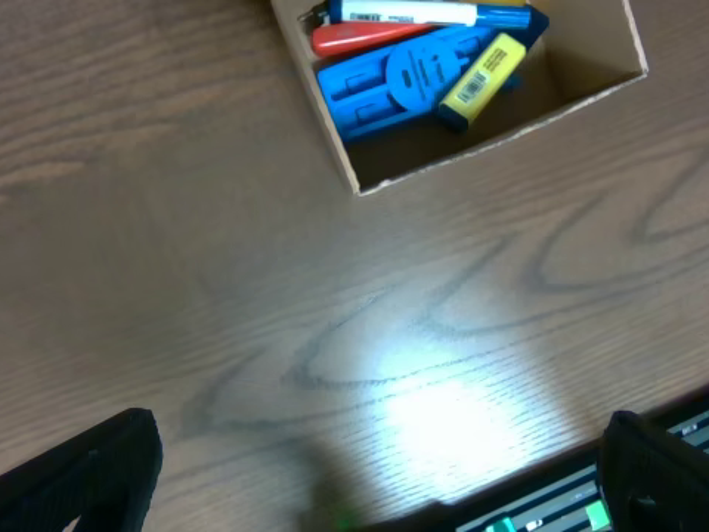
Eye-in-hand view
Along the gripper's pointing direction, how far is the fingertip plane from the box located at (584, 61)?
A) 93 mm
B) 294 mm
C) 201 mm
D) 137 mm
B
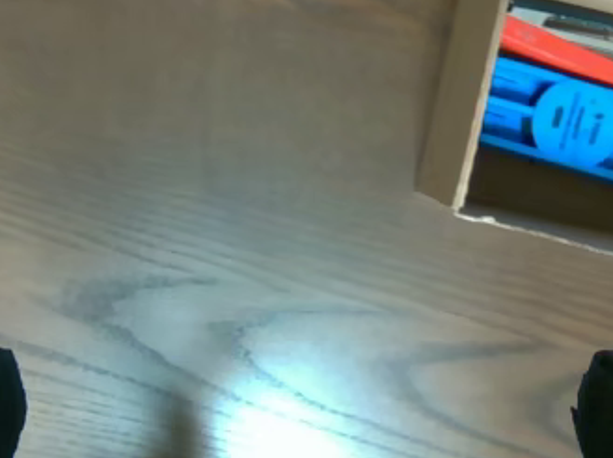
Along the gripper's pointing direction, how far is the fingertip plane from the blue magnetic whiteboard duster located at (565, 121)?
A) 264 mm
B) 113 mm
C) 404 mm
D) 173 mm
A
